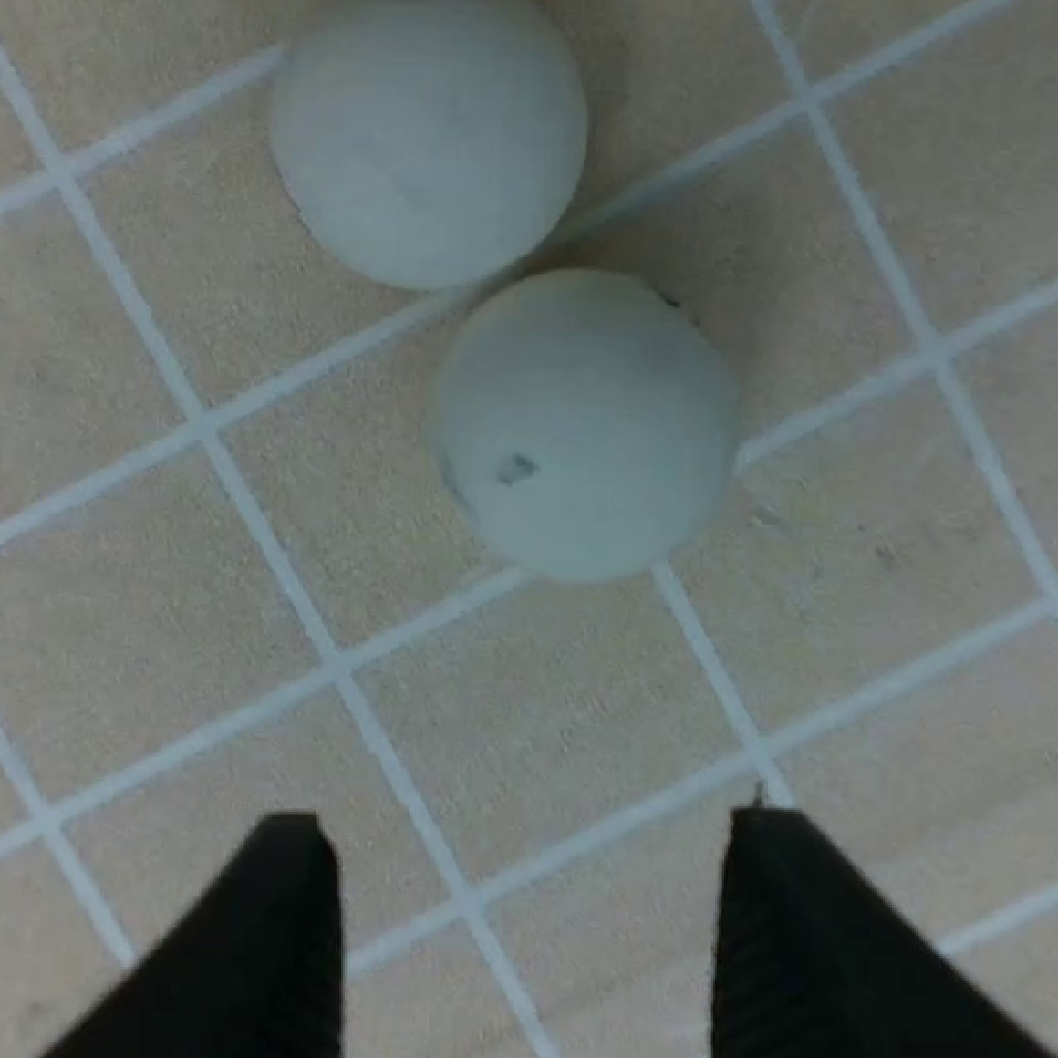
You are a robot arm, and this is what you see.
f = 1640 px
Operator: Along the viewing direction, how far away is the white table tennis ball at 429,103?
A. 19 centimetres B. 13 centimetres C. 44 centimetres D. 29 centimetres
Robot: A
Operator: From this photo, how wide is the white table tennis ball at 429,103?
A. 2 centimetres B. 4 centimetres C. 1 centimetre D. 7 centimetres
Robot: B
